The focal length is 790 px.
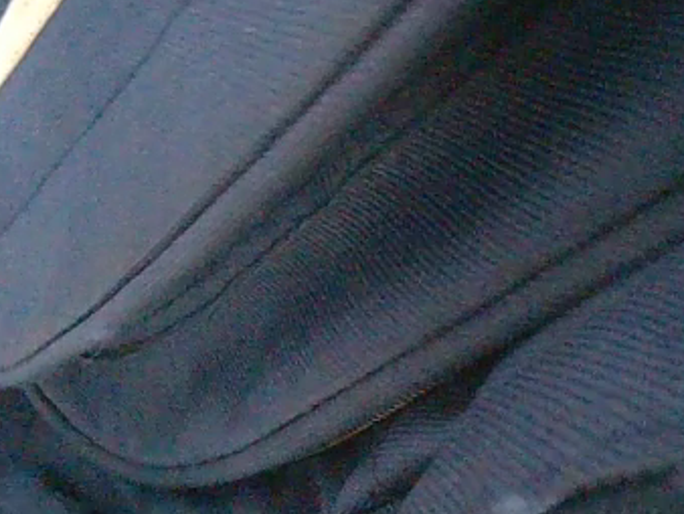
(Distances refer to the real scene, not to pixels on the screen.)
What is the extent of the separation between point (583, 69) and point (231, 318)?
0.217 ft

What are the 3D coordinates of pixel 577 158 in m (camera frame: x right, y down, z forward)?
(0.025, -0.011, 0.083)

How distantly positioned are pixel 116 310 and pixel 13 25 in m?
0.05

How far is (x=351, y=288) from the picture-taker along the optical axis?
4.18 inches

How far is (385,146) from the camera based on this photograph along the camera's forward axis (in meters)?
0.10

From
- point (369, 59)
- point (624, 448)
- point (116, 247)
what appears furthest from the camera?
point (116, 247)

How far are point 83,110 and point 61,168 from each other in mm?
12

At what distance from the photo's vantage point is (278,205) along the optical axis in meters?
0.11

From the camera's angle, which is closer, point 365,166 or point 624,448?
point 624,448

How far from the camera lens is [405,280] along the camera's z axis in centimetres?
10.0

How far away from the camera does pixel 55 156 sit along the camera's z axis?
0.447 ft

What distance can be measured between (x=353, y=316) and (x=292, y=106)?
0.03m

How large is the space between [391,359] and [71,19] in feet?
0.24

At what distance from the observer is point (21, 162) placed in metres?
0.14

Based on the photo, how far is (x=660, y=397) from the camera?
66 millimetres

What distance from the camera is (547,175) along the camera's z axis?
86 mm

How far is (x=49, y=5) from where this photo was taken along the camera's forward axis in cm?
13.0

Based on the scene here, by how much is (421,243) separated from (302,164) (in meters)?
0.02

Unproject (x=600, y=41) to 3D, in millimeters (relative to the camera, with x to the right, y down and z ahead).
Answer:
(27, -22, 80)

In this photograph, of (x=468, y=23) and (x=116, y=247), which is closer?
(x=468, y=23)

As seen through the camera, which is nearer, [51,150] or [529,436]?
[529,436]

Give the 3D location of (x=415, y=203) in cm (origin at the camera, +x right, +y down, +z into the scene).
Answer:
(0.9, -0.7, 9.6)

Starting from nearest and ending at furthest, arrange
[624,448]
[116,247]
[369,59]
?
[624,448]
[369,59]
[116,247]
